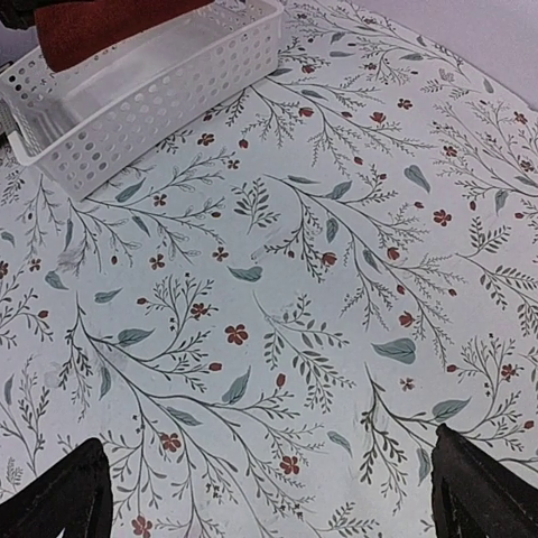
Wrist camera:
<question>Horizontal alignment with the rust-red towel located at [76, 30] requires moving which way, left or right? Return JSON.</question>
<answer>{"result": "left"}</answer>
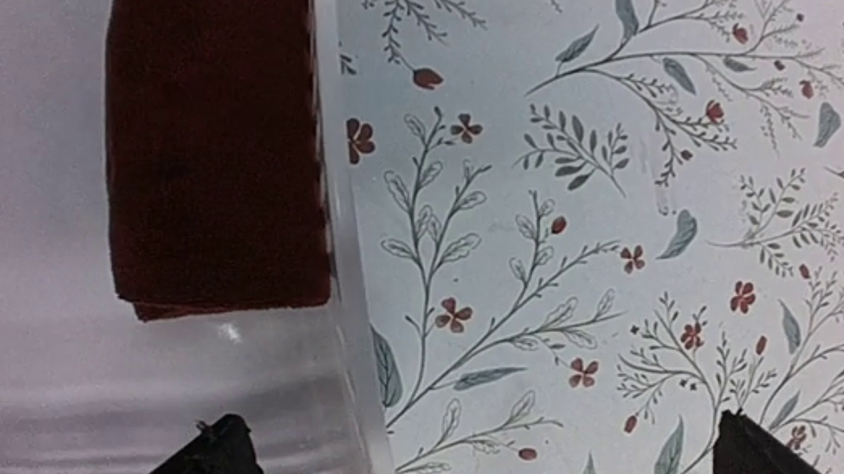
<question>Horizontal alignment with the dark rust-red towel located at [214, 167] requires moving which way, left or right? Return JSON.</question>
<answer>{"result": "left"}</answer>
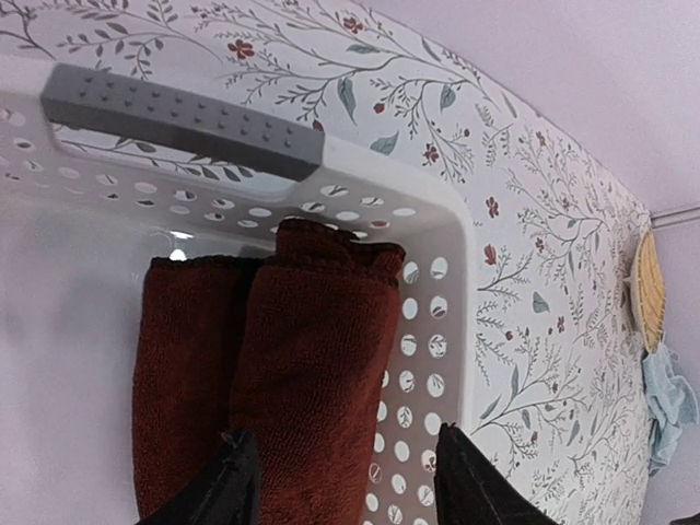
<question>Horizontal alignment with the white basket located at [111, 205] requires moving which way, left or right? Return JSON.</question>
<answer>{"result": "left"}</answer>
